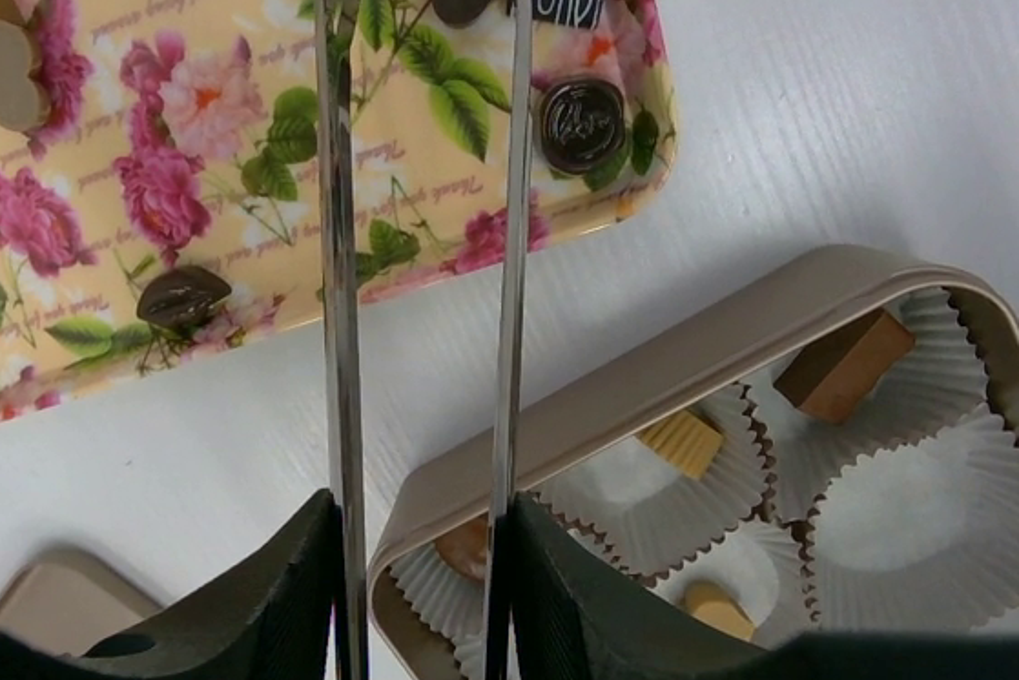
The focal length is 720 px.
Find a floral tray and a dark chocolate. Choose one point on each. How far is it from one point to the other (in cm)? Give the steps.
Floral tray: at (8, 250), depth ≈ 24.7 cm
Dark chocolate: at (177, 301), depth ≈ 23.6 cm
Offset in the image plane ≈ 6.6 cm
Depth offset = 24.7 - 23.6 = 1.1 cm
Distance = √(offset in the image plane² + depth offset²) = √(6.6² + 1.1²) = 6.7 cm
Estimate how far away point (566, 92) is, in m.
0.196
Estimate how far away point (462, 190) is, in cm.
22.1
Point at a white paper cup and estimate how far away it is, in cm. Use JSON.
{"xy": [657, 515], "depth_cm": 24.1}
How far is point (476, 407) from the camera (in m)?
0.247
